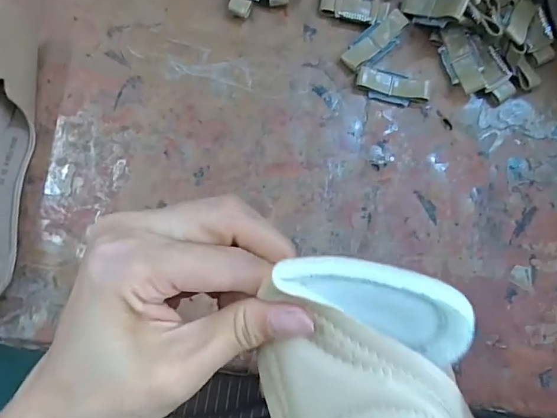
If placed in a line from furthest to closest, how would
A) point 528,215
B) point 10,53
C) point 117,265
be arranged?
point 528,215 > point 10,53 > point 117,265

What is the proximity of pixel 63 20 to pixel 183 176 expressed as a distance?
0.585 feet

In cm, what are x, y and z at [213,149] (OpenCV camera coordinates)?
(-5.7, -5.2, 37.3)

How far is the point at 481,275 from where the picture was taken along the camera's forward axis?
14.40 inches

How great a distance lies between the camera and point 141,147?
14.74 inches

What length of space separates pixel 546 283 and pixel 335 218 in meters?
0.196

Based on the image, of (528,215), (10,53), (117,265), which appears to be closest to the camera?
(117,265)

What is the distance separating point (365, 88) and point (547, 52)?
18.1 cm

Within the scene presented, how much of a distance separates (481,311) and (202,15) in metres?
0.366

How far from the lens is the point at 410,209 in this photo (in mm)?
375

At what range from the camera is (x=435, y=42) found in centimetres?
39.8

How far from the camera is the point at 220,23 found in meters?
0.395

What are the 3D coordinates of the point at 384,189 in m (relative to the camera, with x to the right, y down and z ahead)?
(0.095, -0.017, 0.376)

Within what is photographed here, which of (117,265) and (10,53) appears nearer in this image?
(117,265)

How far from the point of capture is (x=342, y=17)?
39.1 cm

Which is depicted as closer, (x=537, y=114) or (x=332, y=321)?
(x=332, y=321)

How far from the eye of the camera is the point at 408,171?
38.0cm

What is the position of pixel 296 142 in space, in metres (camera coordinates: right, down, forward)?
(0.016, -0.059, 0.379)

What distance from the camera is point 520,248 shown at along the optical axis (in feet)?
1.232

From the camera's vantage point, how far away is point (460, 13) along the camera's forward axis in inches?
14.02

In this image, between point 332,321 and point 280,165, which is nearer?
point 332,321

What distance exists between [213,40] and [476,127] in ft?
0.839

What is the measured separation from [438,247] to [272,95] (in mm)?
201
